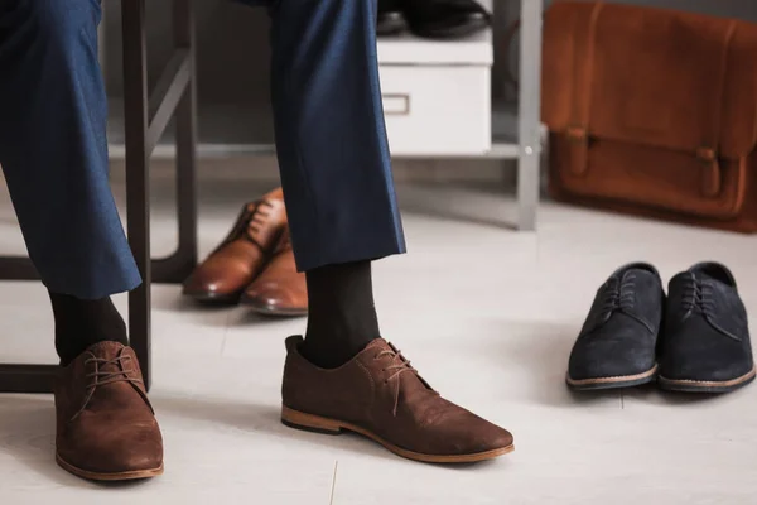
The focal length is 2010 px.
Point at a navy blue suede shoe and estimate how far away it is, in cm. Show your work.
Position in the image: (705, 333)
Edge pixels: (704, 263), (707, 392)
Size in pixels = sqrt((707 - 704)**2 + (392 - 263)**2) = 129 px
Physical size ~ 15.4 cm
Distance = focal length * physical size / size in pixels = 2010 * 15.4 / 129 = 240.0 cm
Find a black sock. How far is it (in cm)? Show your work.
Position in the image: (340, 313)
Edge pixels: (329, 368), (348, 263)
Size in pixels = sqrt((348 - 329)**2 + (368 - 263)**2) = 107 px
Physical size ~ 11.8 cm
Distance = focal length * physical size / size in pixels = 2010 * 11.8 / 107 = 221.7 cm
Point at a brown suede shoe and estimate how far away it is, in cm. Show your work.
Position in the image: (385, 408)
Edge pixels: (284, 373), (511, 448)
Size in pixels = sqrt((511 - 284)**2 + (448 - 373)**2) = 239 px
Physical size ~ 26.4 cm
Distance = focal length * physical size / size in pixels = 2010 * 26.4 / 239 = 222.0 cm
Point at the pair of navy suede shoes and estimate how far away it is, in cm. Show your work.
Position in the image: (665, 333)
Edge pixels: (577, 341), (746, 326)
Size in pixels = sqrt((746 - 577)**2 + (341 - 326)**2) = 170 px
Physical size ~ 20.3 cm
Distance = focal length * physical size / size in pixels = 2010 * 20.3 / 170 = 240.0 cm
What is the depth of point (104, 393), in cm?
220.0
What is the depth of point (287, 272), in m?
2.685
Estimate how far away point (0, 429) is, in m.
2.274
